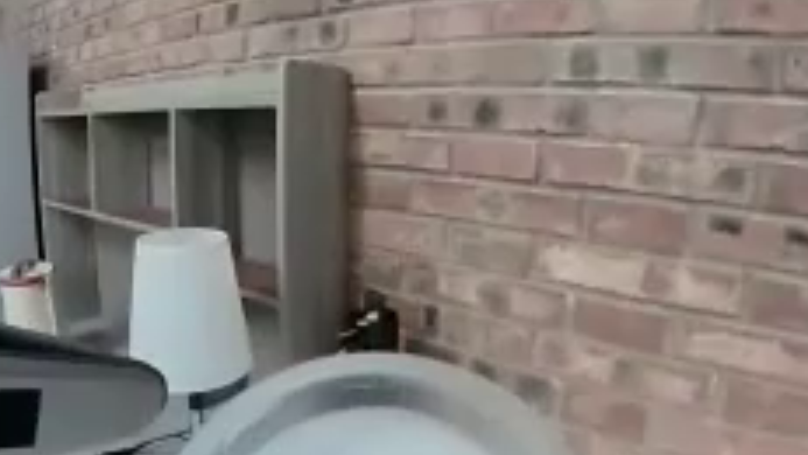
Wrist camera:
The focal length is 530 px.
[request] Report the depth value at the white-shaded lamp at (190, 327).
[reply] 58.7 centimetres, roughly.
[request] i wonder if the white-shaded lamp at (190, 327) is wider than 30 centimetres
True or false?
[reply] false
